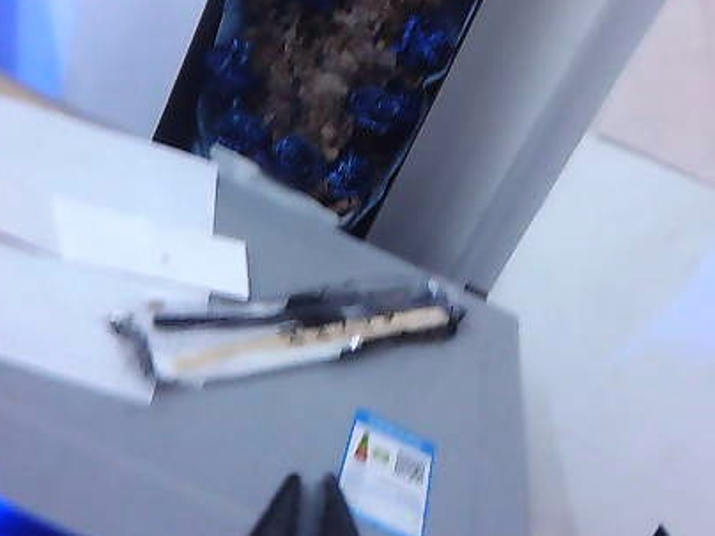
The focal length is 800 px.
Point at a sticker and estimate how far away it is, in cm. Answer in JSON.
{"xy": [388, 469], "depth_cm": 38.9}
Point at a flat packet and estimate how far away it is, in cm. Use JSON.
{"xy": [287, 326], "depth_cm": 43.1}
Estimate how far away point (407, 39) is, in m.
0.702
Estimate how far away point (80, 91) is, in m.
0.868
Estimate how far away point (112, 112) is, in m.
0.873
